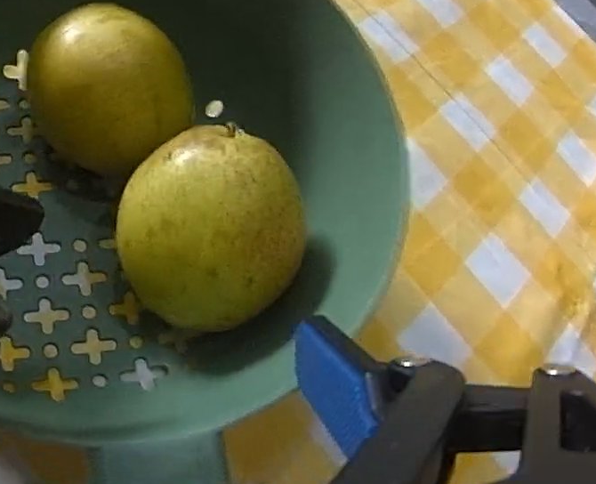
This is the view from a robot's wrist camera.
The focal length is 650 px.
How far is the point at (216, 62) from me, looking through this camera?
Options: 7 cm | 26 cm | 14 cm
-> 26 cm
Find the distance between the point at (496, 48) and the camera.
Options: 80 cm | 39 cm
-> 39 cm
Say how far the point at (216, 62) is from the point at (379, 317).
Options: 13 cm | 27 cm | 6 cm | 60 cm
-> 13 cm
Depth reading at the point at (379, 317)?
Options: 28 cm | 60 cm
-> 28 cm
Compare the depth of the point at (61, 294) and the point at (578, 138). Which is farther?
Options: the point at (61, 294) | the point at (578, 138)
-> the point at (578, 138)
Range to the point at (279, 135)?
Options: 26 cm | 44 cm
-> 26 cm
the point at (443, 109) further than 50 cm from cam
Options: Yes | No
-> No
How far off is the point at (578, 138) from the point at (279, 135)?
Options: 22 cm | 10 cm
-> 22 cm
